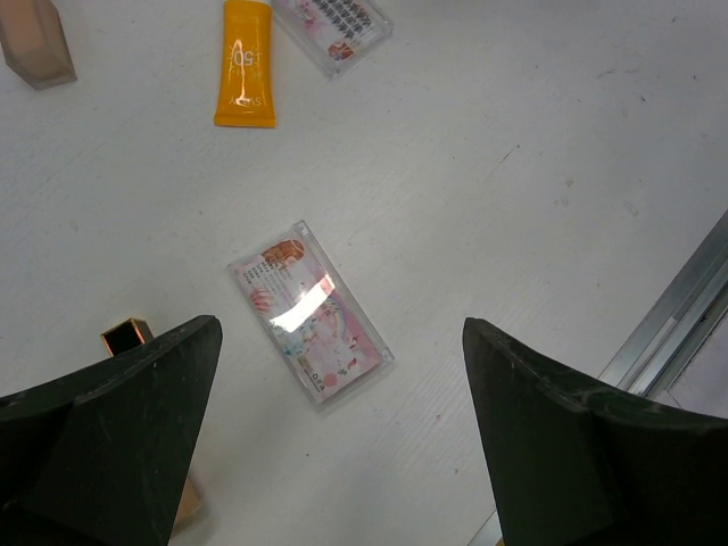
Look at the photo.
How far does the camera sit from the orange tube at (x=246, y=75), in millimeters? It's roughly 327 millimeters from the lens.
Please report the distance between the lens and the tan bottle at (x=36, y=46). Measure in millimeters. I'd estimate 308 millimeters.
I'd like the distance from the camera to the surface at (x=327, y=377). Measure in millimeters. It's 296 millimeters away.
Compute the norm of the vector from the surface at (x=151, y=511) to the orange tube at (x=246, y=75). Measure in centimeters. Looks like 30.4 centimeters.
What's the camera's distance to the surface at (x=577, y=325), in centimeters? I'd say 32.5 centimeters.
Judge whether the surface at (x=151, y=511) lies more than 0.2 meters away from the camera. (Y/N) N
